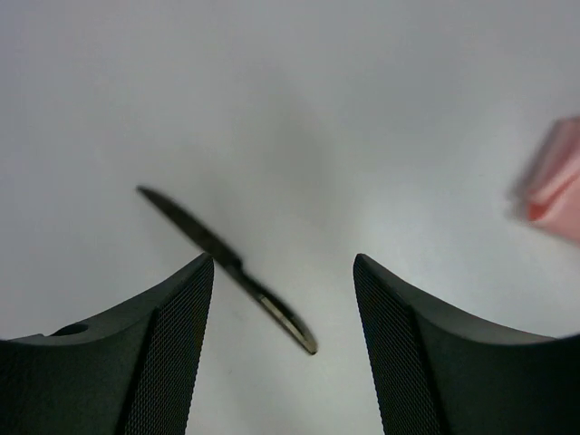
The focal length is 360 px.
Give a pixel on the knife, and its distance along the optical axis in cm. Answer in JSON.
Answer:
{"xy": [227, 263], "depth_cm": 31.4}

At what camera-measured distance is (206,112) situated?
309 millimetres

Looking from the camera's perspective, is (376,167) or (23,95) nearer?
(376,167)

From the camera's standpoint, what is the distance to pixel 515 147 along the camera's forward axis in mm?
274

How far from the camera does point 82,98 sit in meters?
0.325

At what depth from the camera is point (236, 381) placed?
1.071 feet

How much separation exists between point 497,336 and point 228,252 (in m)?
0.264

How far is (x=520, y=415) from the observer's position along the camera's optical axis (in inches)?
1.99

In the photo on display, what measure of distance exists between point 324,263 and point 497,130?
6.81 inches

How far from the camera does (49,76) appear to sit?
32.8 centimetres

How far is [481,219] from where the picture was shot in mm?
283

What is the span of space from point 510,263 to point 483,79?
5.77 inches

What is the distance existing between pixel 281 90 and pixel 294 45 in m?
0.037

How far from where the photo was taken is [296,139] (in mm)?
299

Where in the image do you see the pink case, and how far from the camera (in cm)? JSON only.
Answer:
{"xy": [552, 187], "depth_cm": 25.9}

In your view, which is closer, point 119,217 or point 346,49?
point 346,49

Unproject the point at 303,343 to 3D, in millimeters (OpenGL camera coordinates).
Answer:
(11, -107, -308)

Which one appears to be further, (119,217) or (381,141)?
(119,217)

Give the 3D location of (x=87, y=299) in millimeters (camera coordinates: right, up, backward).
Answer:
(-197, -78, -342)
